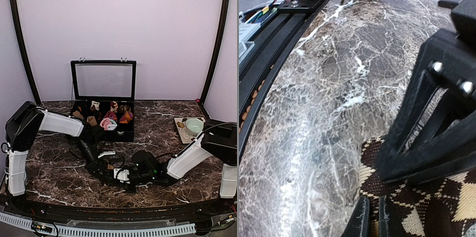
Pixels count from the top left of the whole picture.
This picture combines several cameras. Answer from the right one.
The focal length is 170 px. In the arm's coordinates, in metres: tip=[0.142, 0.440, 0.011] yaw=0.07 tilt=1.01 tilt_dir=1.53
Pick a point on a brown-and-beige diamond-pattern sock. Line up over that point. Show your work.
Brown-and-beige diamond-pattern sock: at (457, 197)
Spot straight below the gripper: (374, 204)
Offset right in the image ~ 0.064 m
Offset up in the image ~ 0.001 m
Image right, in the arm's axes = (cos(yaw), sin(yaw)) = (cos(0.07), sin(0.07)) = (0.998, 0.070)
Image up, in the arm's axes = (-sin(yaw), cos(yaw)) = (-0.070, 0.998)
Move = offset right * image right + offset up * image up = 0.064 * (0.998, 0.070) + 0.001 * (-0.070, 0.998) = (0.064, 0.005) m
Goal = tip + move = (0.142, 0.440) + (0.064, 0.005) = (0.206, 0.445) m
Distance to move = sqrt(0.064**2 + 0.005**2) = 0.064 m
Lined up before the move (within 0.02 m)? 0.064 >= 0.02, so no
